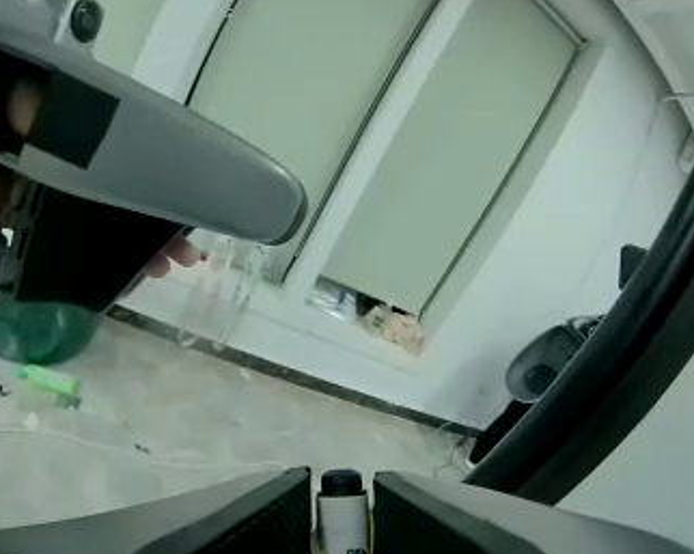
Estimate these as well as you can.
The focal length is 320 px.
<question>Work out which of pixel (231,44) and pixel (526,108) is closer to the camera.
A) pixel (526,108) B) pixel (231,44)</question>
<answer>B) pixel (231,44)</answer>
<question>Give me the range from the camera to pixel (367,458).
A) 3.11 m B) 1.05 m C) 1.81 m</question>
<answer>C) 1.81 m</answer>
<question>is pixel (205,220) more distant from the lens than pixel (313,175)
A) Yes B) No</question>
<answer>B) No</answer>
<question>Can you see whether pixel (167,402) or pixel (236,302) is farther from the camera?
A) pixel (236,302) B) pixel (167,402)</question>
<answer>A) pixel (236,302)</answer>
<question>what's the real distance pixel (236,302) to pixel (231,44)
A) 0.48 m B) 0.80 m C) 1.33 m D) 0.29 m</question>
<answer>C) 1.33 m</answer>
